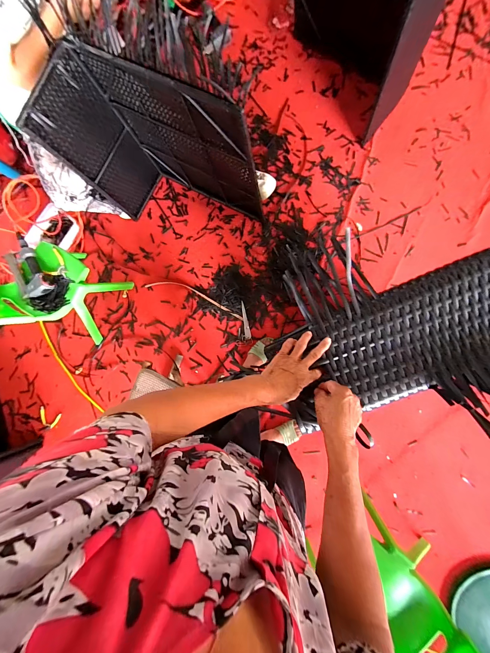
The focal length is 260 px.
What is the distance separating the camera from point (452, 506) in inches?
40.19

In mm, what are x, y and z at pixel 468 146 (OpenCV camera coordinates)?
(942, -759, 1103)

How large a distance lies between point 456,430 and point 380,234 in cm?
84.6

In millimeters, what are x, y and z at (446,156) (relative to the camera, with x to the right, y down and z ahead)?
(865, -729, 1123)

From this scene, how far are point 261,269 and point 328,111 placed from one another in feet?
2.695

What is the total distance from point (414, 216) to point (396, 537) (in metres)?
1.304

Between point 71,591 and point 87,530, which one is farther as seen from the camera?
point 87,530

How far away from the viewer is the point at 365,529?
342 mm

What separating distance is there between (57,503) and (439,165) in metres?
1.580

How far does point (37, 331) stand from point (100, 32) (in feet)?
4.314

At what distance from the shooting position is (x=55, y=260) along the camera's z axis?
1.129m

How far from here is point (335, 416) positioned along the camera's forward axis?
40.2 cm

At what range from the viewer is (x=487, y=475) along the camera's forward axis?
38.43 inches

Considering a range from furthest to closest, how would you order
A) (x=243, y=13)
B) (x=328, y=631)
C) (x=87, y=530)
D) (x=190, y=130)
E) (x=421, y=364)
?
(x=243, y=13) > (x=190, y=130) > (x=421, y=364) > (x=328, y=631) > (x=87, y=530)

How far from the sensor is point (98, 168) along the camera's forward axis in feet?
3.460

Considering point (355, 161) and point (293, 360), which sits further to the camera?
point (355, 161)

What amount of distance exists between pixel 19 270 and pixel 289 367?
49.74 inches

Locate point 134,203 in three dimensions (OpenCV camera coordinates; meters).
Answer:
(-0.559, -0.620, 1.318)

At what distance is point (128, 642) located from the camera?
5.22 inches

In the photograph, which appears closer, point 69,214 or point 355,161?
point 355,161

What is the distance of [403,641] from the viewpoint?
755 mm

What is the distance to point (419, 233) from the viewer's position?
43.64 inches

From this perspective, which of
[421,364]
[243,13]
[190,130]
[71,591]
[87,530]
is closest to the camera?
[71,591]
